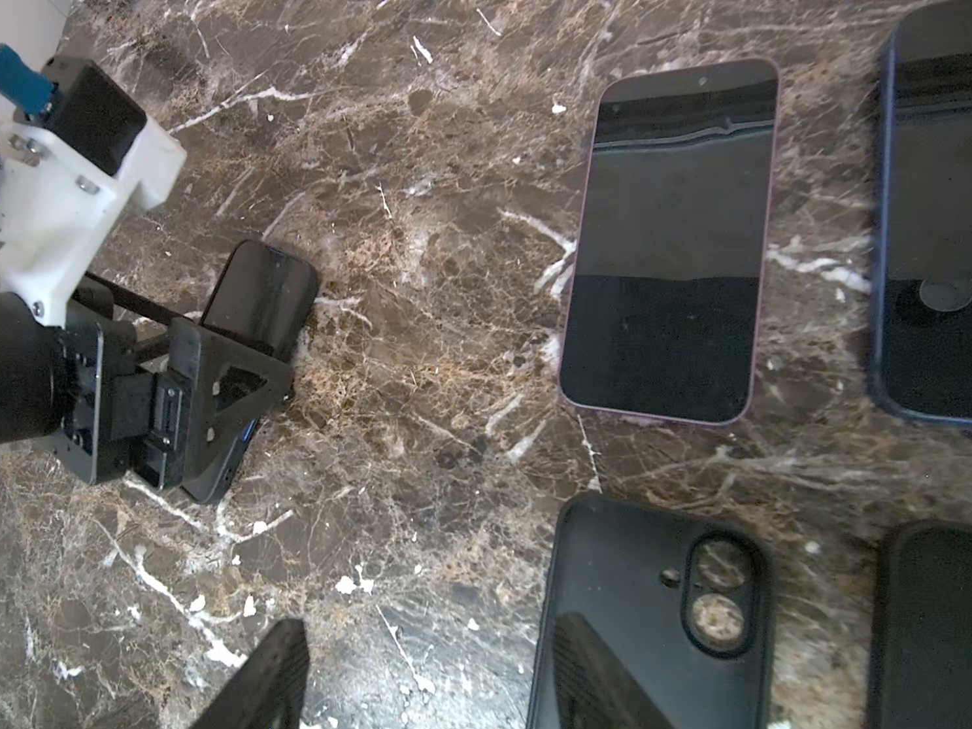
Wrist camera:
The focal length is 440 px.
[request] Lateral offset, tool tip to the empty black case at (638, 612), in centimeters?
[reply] right: 8.1 cm
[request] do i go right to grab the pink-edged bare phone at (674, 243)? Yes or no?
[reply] yes
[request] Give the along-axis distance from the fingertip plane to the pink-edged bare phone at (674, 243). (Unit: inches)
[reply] approximately 5.1 in
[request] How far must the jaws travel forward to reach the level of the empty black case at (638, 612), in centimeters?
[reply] approximately 5.2 cm
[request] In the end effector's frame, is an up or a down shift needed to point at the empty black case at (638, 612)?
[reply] down
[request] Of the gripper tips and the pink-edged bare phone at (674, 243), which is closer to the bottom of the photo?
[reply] the gripper tips
